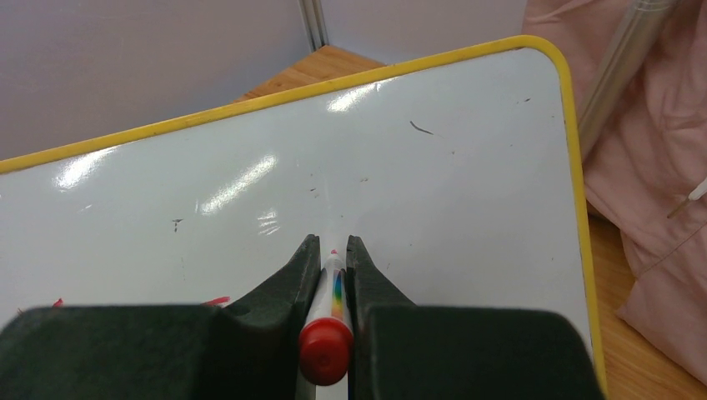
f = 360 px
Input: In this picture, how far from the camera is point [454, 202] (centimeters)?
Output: 18.7 cm
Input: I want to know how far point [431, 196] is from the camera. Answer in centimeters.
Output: 18.6 cm
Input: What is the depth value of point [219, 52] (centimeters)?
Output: 64.2 cm
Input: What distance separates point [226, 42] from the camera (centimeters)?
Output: 64.1 cm
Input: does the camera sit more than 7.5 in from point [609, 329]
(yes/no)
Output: yes
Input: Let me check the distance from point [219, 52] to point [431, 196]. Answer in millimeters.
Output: 593 mm
